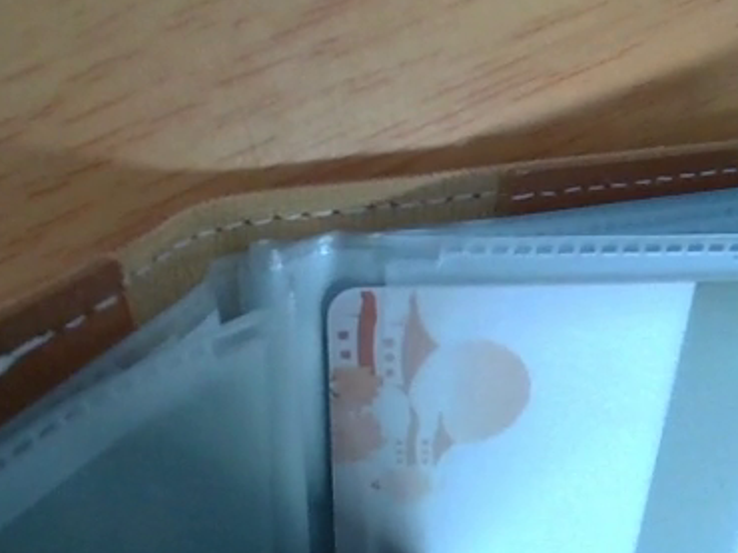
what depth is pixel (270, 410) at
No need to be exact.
0.08 m

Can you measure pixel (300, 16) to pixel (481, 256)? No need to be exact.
0.03 m

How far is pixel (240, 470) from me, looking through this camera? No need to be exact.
0.08 m

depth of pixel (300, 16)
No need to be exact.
0.07 m

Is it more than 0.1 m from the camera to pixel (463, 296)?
no

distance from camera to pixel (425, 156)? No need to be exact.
0.08 m

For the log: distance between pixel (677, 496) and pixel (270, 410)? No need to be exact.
0.05 m

